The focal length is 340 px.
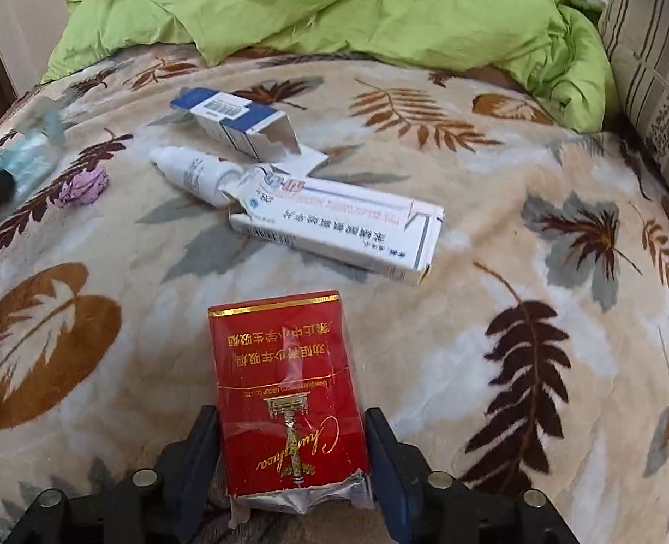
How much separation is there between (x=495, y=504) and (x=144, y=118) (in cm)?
39.6

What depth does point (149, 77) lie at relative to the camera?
0.374 m

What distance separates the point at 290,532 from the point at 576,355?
0.177 m

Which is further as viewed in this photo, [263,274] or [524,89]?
[524,89]

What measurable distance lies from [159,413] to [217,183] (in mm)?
133

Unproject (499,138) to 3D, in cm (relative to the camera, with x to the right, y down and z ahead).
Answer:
(17.5, -14.5, 30.4)

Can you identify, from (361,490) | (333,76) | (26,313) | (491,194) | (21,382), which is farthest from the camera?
(333,76)

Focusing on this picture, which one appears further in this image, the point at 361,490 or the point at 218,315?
the point at 218,315

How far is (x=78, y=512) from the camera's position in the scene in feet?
0.148

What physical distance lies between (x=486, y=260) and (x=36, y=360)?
10.65 inches

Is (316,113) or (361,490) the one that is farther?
(316,113)

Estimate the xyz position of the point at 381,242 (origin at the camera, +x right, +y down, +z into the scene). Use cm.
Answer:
(2.4, -1.6, 17.1)

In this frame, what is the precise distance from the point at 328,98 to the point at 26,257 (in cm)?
31.4

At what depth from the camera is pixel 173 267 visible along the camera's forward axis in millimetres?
173

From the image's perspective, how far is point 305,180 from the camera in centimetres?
20.5

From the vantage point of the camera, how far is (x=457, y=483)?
0.070 metres

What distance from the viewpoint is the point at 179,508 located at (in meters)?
0.055

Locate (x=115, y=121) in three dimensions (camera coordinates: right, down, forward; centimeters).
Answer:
(-22.7, -17.7, 28.4)

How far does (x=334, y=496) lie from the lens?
0.298 feet

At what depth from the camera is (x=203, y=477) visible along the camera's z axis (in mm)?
75

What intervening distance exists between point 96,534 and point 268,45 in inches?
21.77

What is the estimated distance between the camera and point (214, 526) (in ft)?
0.306

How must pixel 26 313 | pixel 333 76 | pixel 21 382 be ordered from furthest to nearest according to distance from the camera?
pixel 333 76 → pixel 26 313 → pixel 21 382
